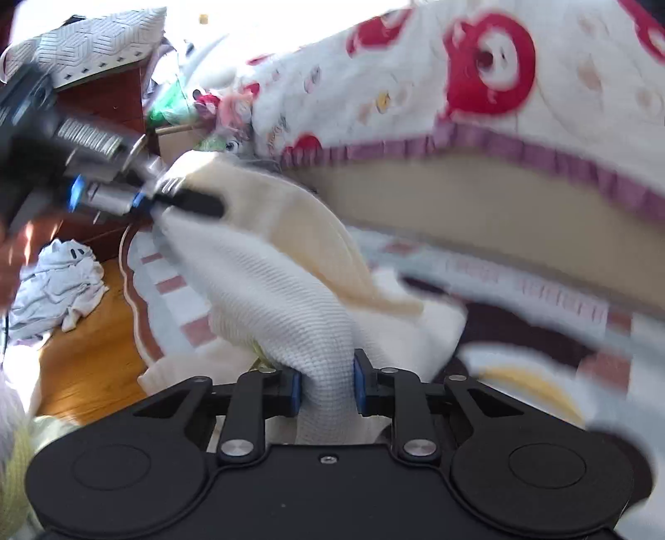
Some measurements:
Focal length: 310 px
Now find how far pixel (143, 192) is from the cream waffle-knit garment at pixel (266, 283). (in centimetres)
12.9

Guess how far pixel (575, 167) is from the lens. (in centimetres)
32.6

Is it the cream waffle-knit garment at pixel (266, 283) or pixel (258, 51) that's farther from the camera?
pixel (258, 51)

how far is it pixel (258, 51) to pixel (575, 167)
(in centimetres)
149.3

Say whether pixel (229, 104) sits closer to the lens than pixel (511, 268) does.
No.

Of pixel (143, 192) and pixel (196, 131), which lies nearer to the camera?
pixel (143, 192)

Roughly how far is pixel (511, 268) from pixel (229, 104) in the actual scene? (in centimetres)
111.5

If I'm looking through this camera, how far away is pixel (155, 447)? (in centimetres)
5.2

